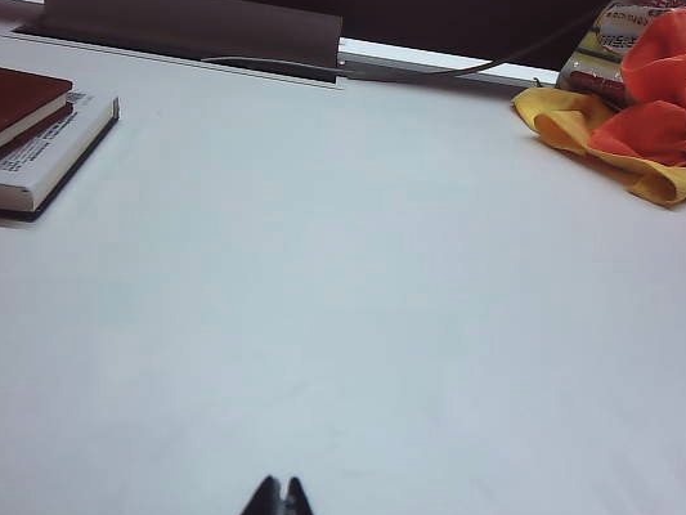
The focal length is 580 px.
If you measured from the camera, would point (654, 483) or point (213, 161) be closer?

Point (654, 483).

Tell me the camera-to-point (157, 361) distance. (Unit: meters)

About 0.287 m.

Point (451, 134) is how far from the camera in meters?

About 0.608 m.

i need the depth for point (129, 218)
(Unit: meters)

About 0.385 m.

